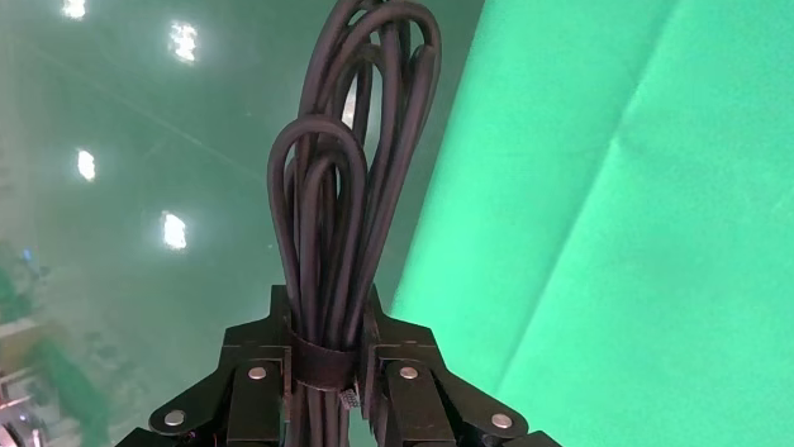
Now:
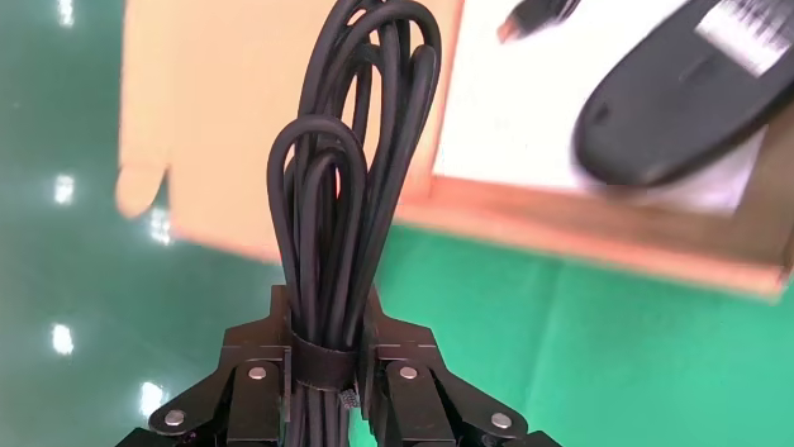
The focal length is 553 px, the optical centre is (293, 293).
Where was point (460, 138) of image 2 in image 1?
out of view
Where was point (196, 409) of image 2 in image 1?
on the gripper
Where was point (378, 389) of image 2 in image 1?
on the gripper
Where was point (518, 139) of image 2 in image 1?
out of view
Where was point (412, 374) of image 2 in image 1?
on the gripper
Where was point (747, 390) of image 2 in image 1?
out of view
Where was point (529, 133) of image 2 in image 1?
out of view
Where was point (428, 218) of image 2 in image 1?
out of view
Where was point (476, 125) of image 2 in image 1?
out of view
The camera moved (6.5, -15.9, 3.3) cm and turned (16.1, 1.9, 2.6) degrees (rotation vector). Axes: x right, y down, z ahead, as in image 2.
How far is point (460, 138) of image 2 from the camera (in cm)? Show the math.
In image 1: out of view, so can't triangulate
Depth ≈ 30.3 cm
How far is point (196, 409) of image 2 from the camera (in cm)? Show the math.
In image 1: it moves with the camera, so can't triangulate
Depth ≈ 11.2 cm
